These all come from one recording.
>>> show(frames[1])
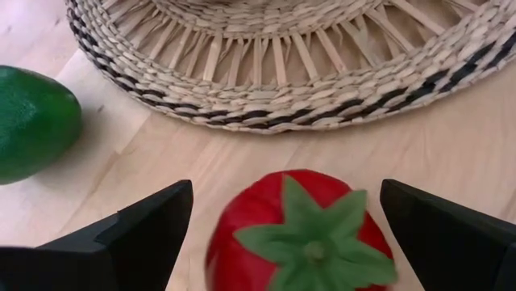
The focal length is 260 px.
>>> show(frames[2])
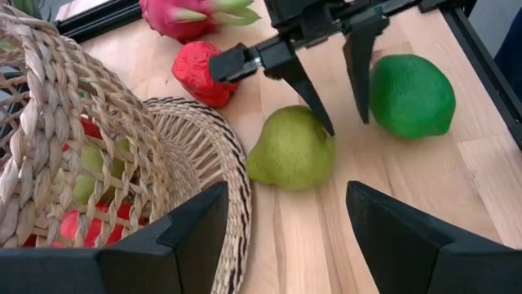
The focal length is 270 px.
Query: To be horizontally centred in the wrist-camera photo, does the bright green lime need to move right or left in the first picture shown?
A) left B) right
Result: B
